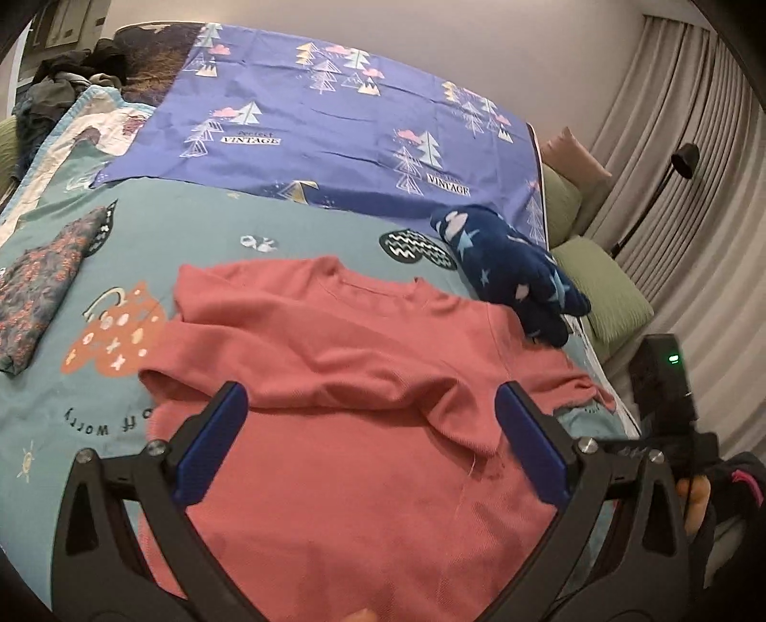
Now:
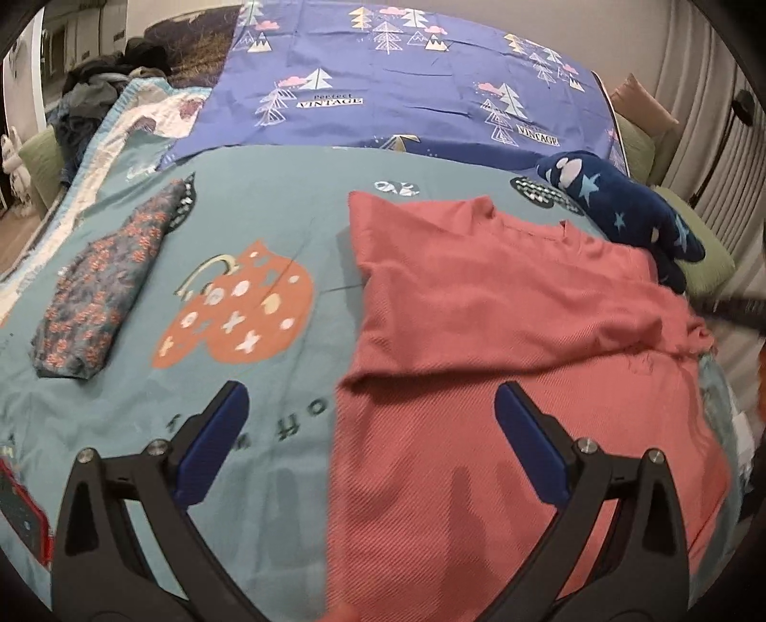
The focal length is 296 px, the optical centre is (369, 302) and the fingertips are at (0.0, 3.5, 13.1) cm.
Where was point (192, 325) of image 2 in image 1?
[89, 343]
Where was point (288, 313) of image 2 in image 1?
[145, 345]
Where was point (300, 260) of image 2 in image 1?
[163, 303]
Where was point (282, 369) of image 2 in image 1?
[133, 384]
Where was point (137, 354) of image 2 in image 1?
[51, 359]
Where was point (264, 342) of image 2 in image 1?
[127, 364]
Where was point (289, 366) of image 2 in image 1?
[137, 383]
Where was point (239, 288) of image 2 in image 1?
[122, 319]
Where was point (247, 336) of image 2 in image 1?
[118, 358]
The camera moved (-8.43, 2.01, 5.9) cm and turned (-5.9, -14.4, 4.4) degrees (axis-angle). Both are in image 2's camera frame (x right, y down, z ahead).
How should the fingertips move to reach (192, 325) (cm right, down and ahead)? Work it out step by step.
In image 1: (89, 343)
Lens distortion: too large to triangulate
Estimated depth ≈ 20.8 cm
Right of the camera ≈ -14.4 cm
Down from the camera ≈ 1.9 cm
Offset = (right, down, depth) - fingertips = (-14.4, 1.9, 20.8) - (0.0, 3.5, 13.1) = (-14.4, -1.6, 7.7) cm
Is that point where the fingertips would close? no
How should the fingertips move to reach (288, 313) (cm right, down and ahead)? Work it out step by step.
In image 1: (145, 345)
Lens distortion: too large to triangulate
Estimated depth ≈ 18.8 cm
Right of the camera ≈ -5.3 cm
Down from the camera ≈ 0.8 cm
Offset = (right, down, depth) - fingertips = (-5.3, 0.8, 18.8) - (0.0, 3.5, 13.1) = (-5.3, -2.7, 5.7) cm
Is that point where the fingertips would close? no
